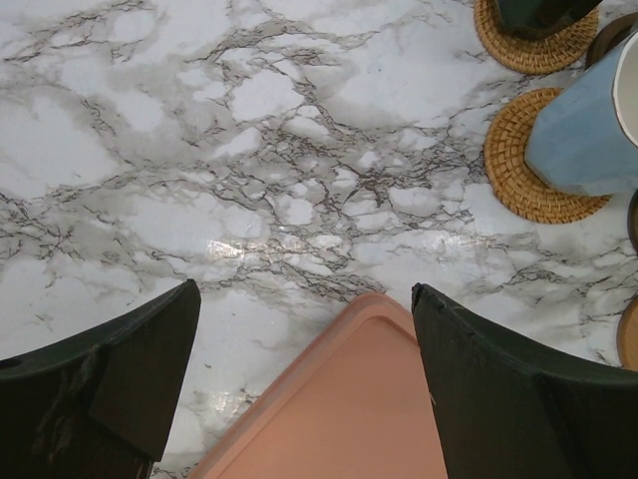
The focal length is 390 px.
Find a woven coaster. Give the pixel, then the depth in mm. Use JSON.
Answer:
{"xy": [528, 170], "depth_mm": 300}

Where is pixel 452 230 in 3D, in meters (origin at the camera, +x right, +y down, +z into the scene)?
(0.102, -0.011, 0.306)

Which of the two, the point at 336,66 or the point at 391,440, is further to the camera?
the point at 336,66

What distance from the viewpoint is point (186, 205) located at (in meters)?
0.312

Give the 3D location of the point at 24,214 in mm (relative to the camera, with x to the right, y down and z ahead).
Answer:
(-243, -25, 315)

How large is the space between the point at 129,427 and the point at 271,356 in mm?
212

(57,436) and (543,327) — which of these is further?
(543,327)

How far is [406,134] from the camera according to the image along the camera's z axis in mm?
310

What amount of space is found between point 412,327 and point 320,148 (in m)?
0.154

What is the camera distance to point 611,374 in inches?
2.61

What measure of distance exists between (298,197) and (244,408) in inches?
6.71

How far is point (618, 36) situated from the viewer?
0.304 meters

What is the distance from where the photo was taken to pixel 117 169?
31.5 centimetres

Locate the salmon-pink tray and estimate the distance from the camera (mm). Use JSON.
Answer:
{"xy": [349, 409], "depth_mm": 287}

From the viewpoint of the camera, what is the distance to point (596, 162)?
0.218m

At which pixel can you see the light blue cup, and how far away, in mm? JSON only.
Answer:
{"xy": [588, 130], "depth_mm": 210}

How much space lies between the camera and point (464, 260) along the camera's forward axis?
0.304 meters

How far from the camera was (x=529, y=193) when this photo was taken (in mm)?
300

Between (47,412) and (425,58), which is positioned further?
(425,58)

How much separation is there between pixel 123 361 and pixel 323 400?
8.57 inches
